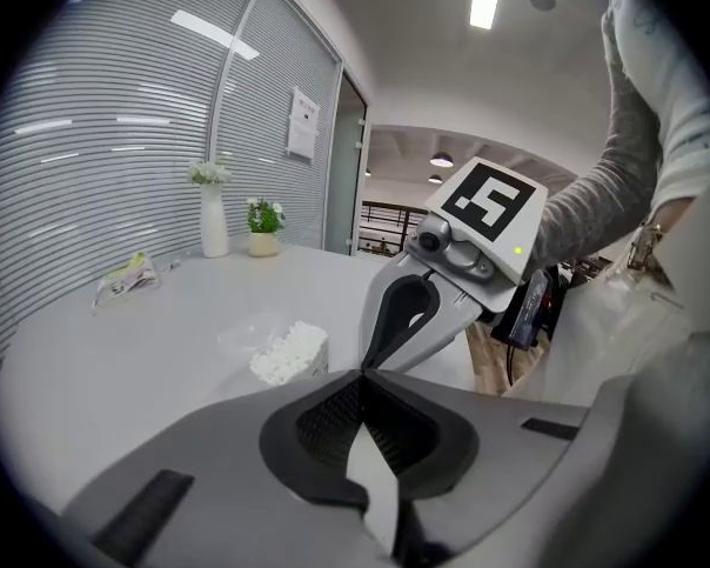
Q: What's the camera's distance to the lid at pixel [247, 328]?
[A] 4.0 in
[B] 2.6 in
[C] 9.8 in
[D] 6.3 in
A: C
Q: If I'm looking through this camera, how far away is the swabs at pixel [288, 349]?
[A] 9.0 in
[B] 5.6 in
A: B
Q: How far apart are the swabs at pixel [288, 349] and the spot at [490, 191] in real space, point to point?
[A] 0.8 in
[B] 8.0 in
[C] 3.6 in
[D] 1.6 in
A: B
Q: Less than 3 in from the camera: is that where the spot at [283, 382] is?
[A] No
[B] Yes
A: A
Q: The spot at [342, 200] vs the spot at [402, 300]: how much deeper into the scene is the first?
[A] 178.4 in
[B] 89.2 in
A: B
Q: Estimate how far from the lens the spot at [346, 158] is.
[A] 327.7 in
[B] 44.2 in
[C] 86.2 in
[D] 168.0 in
A: C
